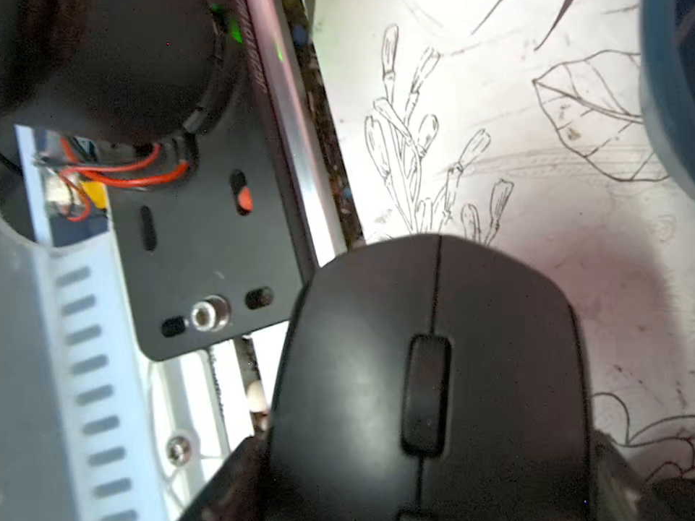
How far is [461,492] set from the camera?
76mm

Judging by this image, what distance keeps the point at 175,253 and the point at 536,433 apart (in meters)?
0.146

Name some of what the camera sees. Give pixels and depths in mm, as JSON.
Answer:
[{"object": "black mouse", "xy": [425, 360], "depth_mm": 79}]

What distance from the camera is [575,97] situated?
0.144 m

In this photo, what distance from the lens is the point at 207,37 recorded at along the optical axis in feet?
0.538

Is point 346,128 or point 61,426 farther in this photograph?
point 61,426

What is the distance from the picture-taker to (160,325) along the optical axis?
0.633 ft

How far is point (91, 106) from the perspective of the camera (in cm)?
14.8

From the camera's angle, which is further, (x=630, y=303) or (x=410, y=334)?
(x=630, y=303)

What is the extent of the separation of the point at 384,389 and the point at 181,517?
0.114 ft

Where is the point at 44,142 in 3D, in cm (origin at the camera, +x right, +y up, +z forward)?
(-12.0, 4.6, 21.4)

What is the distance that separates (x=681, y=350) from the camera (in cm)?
13.8

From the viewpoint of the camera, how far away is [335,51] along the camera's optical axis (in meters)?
0.173

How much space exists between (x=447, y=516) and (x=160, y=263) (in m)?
0.146

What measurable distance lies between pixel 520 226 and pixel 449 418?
0.092m

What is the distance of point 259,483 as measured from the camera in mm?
95

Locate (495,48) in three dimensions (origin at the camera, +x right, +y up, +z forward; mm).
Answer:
(50, 67, 152)

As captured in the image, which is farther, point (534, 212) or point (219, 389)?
point (219, 389)
